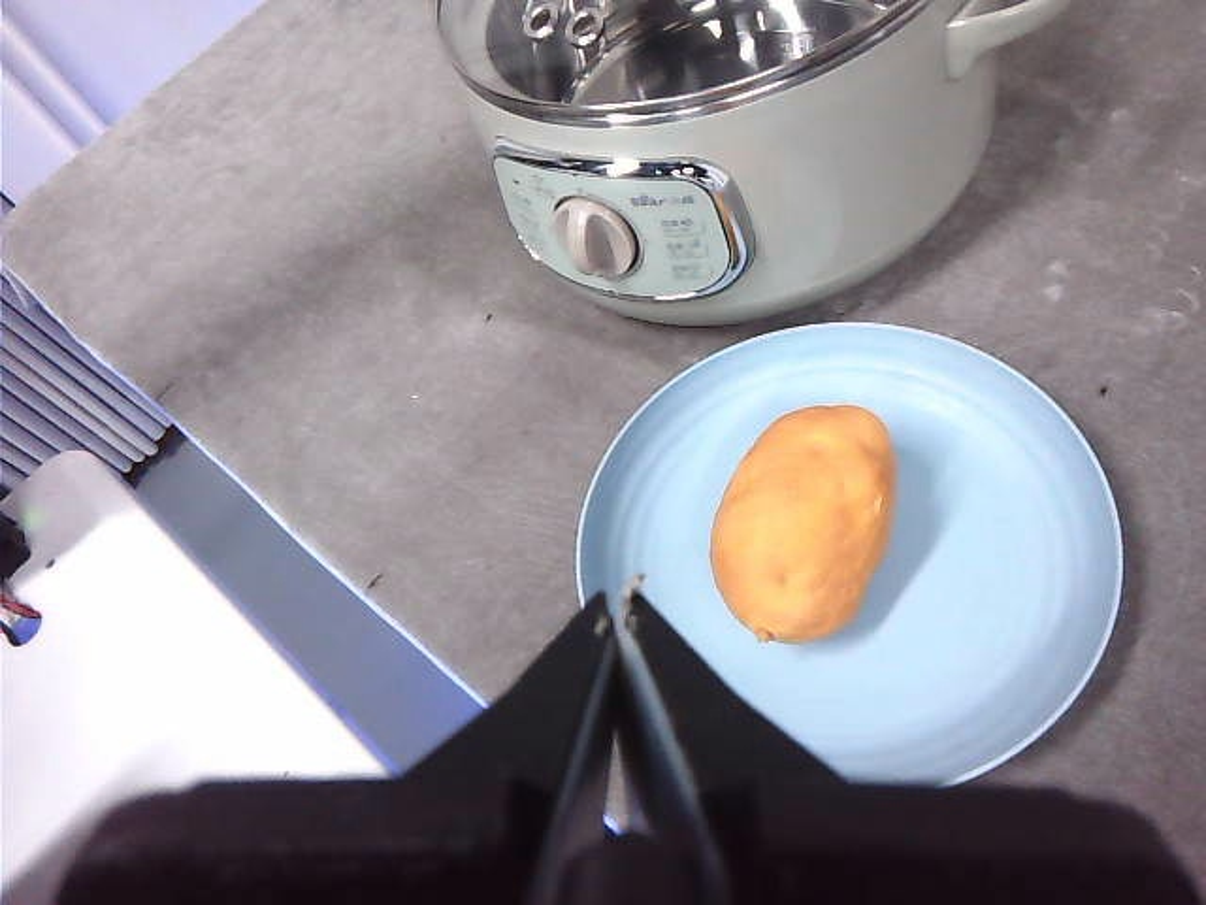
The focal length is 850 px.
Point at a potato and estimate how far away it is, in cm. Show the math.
Location: (805, 523)
Opposite edges: (754, 633), (857, 406)
Size in the image = √((857 - 754)² + (633 - 406)²) = 249 px
Physical size ≈ 9.3 cm
Distance = focal length · physical size / size in the image = 850 · 9.3 / 249 = 31.7 cm
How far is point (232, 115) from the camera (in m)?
0.683
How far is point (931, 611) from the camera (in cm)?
32.0
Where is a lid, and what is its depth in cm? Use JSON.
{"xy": [698, 46], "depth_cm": 47.3}
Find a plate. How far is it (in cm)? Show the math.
Location: (1018, 625)
Opposite edges: (659, 392), (1088, 679)
Size in the image = √((1088 - 659)² + (679 - 392)²) = 516 px
Physical size ≈ 19.9 cm
Distance = focal length · physical size / size in the image = 850 · 19.9 / 516 = 32.8 cm
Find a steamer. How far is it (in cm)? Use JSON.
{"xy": [848, 210], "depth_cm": 35.1}
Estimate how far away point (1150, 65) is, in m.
0.437
